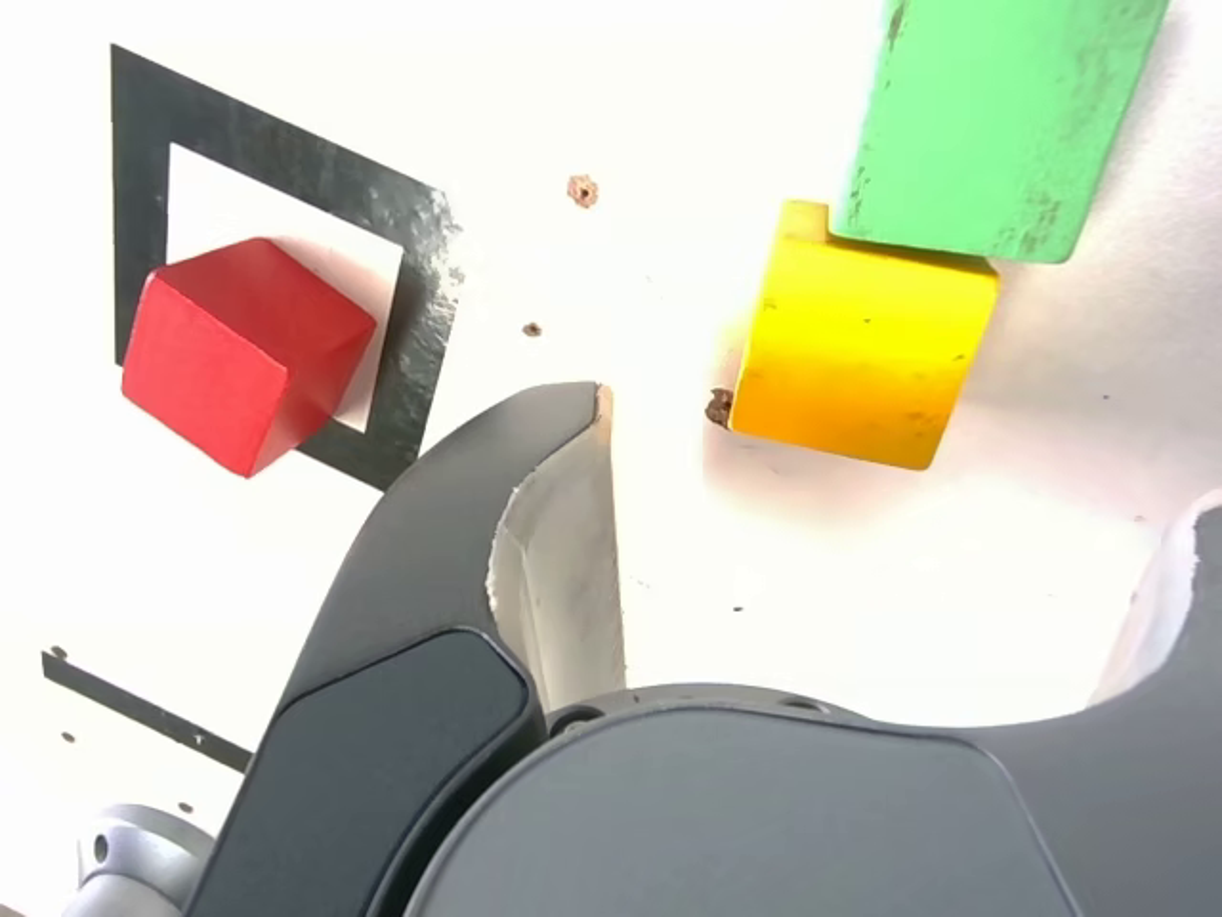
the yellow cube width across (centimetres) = 4.0
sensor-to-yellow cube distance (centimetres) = 13.8
